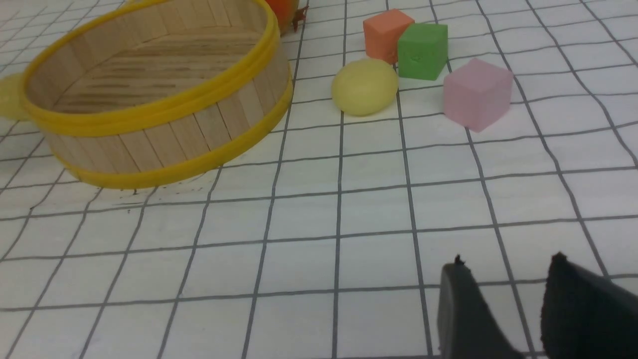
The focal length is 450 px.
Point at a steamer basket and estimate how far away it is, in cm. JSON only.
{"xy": [149, 145], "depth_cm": 32.4}
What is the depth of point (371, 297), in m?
0.257
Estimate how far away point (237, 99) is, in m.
0.340
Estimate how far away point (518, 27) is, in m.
0.433
